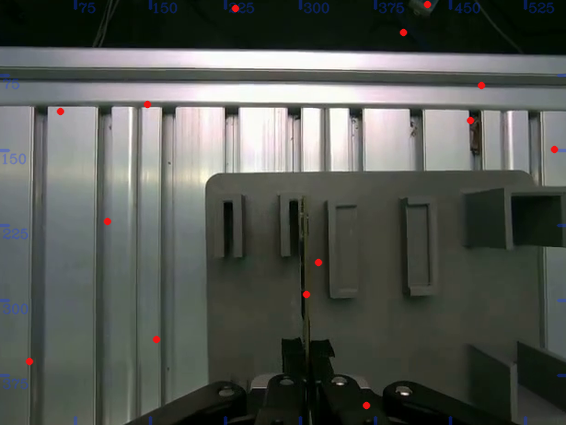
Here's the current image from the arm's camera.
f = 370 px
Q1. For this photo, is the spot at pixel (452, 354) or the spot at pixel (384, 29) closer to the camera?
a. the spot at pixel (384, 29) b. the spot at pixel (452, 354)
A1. b

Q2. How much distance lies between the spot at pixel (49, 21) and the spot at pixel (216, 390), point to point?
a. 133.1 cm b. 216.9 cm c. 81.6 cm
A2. a

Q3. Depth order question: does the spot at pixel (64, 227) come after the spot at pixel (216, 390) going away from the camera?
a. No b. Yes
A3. b

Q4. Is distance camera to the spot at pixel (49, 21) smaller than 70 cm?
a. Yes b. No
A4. b

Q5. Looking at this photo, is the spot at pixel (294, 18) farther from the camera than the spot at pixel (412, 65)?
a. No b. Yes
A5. b

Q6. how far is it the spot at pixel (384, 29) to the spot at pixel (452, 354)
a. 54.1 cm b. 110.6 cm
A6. b

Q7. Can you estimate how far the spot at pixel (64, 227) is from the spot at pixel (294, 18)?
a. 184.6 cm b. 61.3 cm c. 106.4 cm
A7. c

